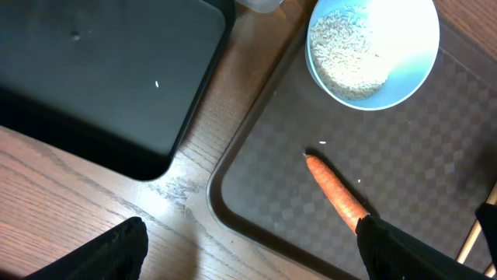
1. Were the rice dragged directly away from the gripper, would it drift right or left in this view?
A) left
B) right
B
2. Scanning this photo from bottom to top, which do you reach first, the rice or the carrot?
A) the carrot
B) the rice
A
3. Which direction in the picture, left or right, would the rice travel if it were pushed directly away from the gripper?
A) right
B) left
A
